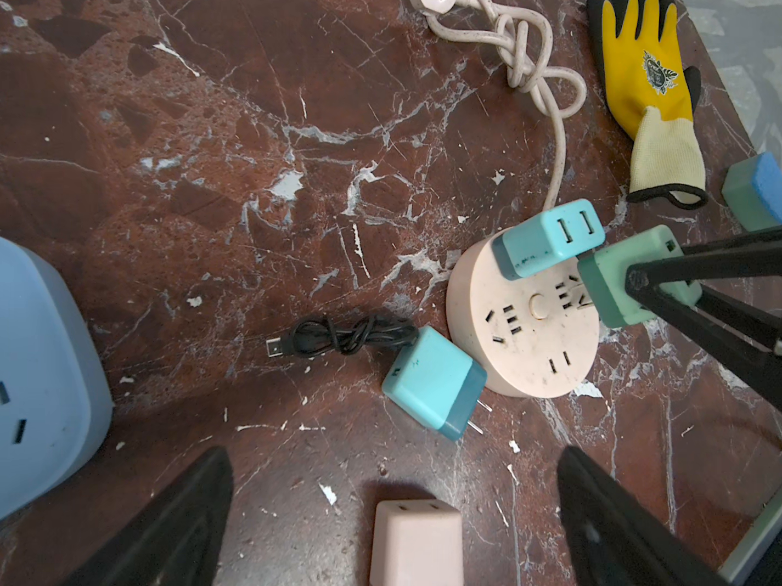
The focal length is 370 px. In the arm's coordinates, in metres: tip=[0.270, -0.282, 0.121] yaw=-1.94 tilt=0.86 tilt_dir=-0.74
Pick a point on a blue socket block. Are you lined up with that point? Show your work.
Blue socket block: at (435, 379)
Where the gripper would land, going straight down: (311, 427)
Error right in the picture ≈ 0.059 m
Error up in the picture ≈ 0.023 m
Picture right, in the arm's axes = (cos(yaw), sin(yaw)) = (cos(-1.94), sin(-1.94)) = (-0.361, -0.933)
Picture up, in the arm's axes = (-sin(yaw), cos(yaw)) = (0.933, -0.361)
Move = error right × picture right + error up × picture up = 0.059 × (-0.361, -0.933) + 0.023 × (0.933, -0.361) = (0.000, -0.063) m
Target = tip + move = (0.270, -0.282) + (0.000, -0.063) = (0.270, -0.345) m
Length of the move = √(0.000² + (-0.063)²) = 0.063 m
Lined up (within 0.02 m)? 0.063 ≥ 0.02, so no
